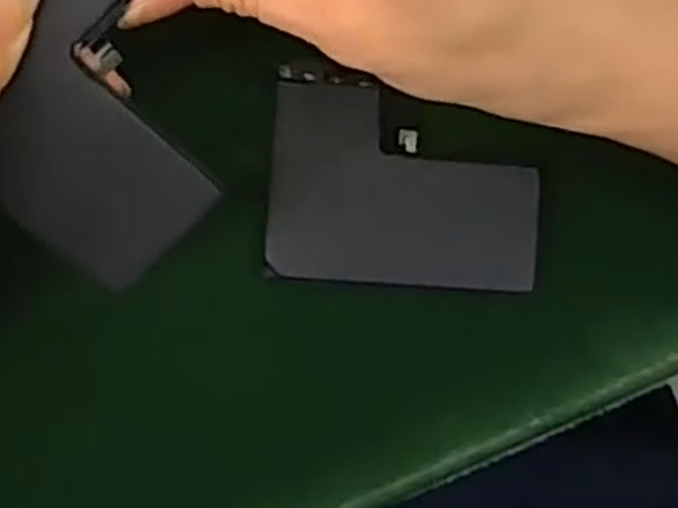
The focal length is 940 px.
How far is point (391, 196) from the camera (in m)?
0.26
